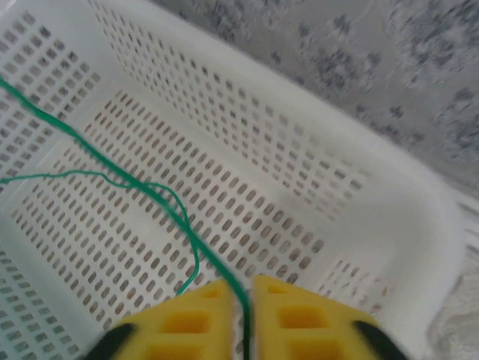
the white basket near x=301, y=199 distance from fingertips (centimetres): 14.0
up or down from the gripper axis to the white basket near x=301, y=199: down
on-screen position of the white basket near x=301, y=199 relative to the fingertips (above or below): above
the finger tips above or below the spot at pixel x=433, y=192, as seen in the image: below
